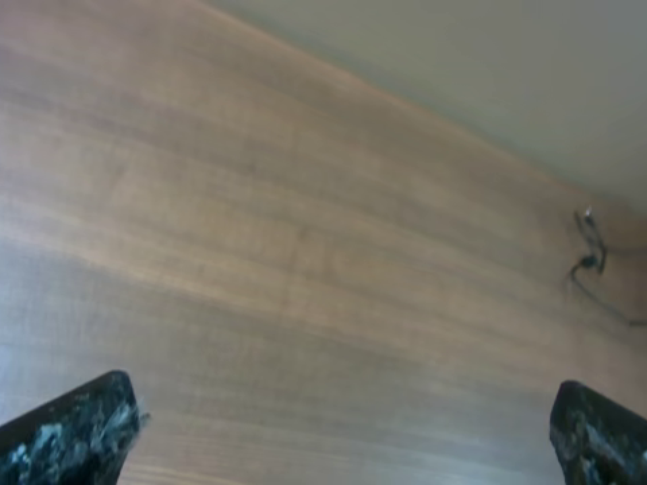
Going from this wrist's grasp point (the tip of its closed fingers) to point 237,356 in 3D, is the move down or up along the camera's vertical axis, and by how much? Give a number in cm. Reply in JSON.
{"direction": "down", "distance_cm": 5.3}

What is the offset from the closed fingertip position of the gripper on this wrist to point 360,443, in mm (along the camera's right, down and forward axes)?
(25, 125, 248)

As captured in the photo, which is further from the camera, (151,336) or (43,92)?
(43,92)

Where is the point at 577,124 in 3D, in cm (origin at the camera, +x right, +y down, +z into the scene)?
(37.9, -17.6, 62.6)

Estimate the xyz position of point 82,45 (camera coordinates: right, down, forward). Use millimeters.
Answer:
(-227, -187, 425)

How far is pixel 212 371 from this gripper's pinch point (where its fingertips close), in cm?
25.4

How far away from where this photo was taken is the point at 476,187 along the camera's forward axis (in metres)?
0.58

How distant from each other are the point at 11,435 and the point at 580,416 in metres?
0.10

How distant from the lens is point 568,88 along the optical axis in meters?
0.58

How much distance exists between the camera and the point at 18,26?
0.41m

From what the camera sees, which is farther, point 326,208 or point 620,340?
point 620,340

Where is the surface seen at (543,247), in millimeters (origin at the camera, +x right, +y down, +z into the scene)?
(302, 6, 579)

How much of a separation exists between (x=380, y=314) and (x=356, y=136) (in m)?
0.23

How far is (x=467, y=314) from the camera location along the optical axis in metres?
0.46

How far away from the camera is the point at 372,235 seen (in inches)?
18.07

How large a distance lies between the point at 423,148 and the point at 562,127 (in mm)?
239

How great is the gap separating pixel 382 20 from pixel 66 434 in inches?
22.55

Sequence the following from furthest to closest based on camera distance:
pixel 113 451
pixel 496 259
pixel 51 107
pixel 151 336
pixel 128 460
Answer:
pixel 496 259
pixel 51 107
pixel 151 336
pixel 128 460
pixel 113 451

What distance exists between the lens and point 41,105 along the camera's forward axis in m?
0.38

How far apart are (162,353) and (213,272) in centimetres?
7.6

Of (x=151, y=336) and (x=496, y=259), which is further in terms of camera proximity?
(x=496, y=259)

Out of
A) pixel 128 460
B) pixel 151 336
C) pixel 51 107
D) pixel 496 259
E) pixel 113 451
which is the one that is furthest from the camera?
pixel 496 259

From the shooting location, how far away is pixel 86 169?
1.198 feet

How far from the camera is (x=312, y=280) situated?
40.0 cm

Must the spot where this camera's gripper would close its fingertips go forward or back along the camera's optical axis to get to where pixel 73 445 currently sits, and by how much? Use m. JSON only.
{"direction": "back", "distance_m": 0.018}

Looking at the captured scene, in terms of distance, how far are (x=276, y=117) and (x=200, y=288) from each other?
224mm

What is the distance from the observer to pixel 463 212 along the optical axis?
0.54m
